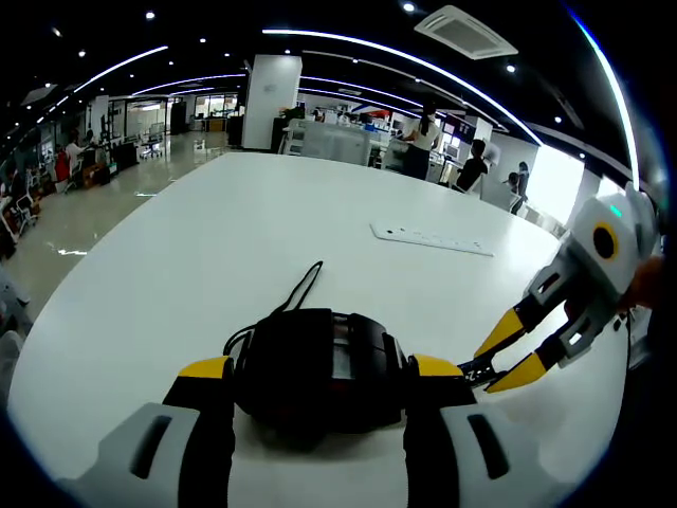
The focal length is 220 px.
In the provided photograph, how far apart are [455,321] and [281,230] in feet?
0.846

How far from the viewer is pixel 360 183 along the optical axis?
60.2 centimetres

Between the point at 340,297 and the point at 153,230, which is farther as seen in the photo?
the point at 153,230

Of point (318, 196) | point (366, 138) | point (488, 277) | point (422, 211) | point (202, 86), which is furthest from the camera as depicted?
point (202, 86)

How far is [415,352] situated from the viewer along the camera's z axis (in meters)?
0.178

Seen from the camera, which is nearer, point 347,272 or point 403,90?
point 347,272

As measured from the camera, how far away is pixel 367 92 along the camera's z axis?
197.63 inches

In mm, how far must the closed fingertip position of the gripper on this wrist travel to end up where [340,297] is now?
109

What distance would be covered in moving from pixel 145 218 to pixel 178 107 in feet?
22.159

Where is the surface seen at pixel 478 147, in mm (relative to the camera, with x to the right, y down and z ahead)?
(2081, -1537, 2290)

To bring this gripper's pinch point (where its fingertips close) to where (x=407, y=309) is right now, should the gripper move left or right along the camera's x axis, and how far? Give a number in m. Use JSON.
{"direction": "right", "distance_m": 0.081}

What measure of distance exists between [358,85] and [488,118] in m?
3.763

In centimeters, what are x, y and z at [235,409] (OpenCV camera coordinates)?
(-6.2, 10.0, 11.4)

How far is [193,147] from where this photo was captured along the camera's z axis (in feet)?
13.151

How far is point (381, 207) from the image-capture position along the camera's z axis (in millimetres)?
466

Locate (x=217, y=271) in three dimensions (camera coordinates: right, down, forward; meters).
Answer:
(-0.120, 0.014, 0.219)

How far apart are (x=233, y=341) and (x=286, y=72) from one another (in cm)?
562.8

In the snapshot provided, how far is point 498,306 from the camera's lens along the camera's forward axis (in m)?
0.252

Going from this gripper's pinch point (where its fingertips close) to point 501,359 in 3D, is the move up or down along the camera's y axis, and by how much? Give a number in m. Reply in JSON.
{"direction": "down", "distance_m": 0.055}

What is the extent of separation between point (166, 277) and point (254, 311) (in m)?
0.111

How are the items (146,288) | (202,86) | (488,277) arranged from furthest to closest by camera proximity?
(202,86), (488,277), (146,288)

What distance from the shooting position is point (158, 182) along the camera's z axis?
233.7 cm

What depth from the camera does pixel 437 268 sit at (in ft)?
0.997

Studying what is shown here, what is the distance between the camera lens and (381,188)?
60.2 centimetres

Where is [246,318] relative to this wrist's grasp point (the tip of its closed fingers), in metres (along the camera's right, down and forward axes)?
(-0.075, -0.006, 0.065)

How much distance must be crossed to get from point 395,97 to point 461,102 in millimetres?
1984

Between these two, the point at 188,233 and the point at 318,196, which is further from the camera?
the point at 318,196
